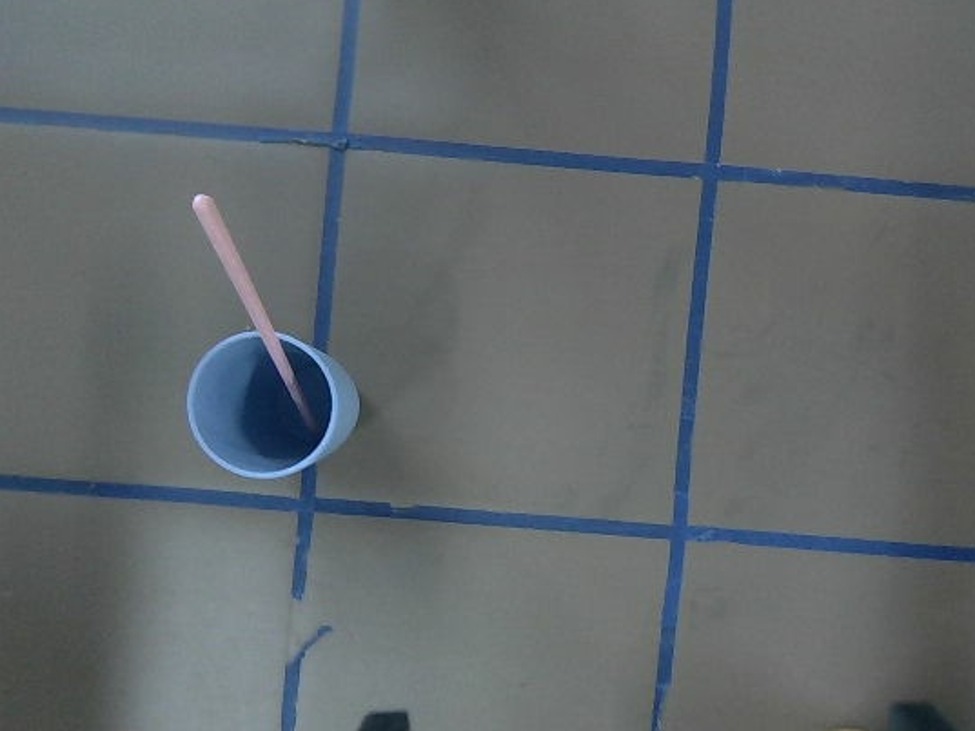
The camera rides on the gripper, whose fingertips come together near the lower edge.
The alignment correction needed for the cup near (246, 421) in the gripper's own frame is 8 inches left and 1 inch up.
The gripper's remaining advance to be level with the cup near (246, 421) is 14 inches.
